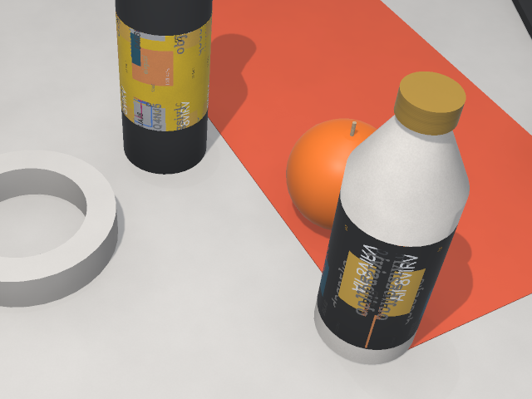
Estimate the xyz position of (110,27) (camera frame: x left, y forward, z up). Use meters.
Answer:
(0.134, 0.669, 0.147)

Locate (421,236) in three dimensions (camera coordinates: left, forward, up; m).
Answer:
(-0.074, 0.374, -0.018)

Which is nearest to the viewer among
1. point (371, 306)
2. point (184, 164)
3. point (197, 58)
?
point (371, 306)

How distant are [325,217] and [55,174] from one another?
0.584 feet

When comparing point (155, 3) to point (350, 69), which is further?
point (350, 69)

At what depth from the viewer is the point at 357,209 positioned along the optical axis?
0.379 m

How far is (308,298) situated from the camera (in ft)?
1.586

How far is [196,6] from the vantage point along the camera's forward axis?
0.463 m

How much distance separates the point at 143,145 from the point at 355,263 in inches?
7.81

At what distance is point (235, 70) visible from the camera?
64.1cm

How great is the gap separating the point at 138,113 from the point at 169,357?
16.5 centimetres

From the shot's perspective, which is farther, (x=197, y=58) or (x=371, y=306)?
(x=197, y=58)

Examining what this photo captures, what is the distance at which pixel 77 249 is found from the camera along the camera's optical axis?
0.464 metres

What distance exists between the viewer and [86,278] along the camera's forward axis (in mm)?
472

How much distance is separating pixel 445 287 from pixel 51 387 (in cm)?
24.7

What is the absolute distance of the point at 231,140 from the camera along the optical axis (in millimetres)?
580

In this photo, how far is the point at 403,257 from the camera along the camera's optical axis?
15.13 inches

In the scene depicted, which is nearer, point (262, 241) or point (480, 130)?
point (262, 241)

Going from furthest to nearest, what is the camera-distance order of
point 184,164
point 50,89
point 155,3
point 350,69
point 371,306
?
point 350,69 > point 50,89 > point 184,164 > point 155,3 > point 371,306

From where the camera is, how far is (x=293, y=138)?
58.7cm

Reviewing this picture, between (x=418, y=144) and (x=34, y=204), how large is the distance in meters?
0.278

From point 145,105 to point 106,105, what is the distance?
0.099 meters

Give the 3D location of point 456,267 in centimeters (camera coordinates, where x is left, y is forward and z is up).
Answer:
(-12.5, 51.1, -4.4)
